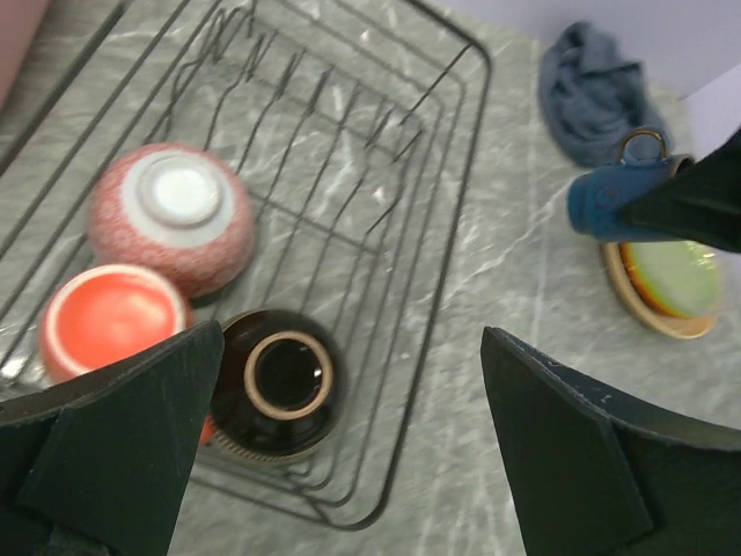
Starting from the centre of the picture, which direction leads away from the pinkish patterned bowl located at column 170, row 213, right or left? right
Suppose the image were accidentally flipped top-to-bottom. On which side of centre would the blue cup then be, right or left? right
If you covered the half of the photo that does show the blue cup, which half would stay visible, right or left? left
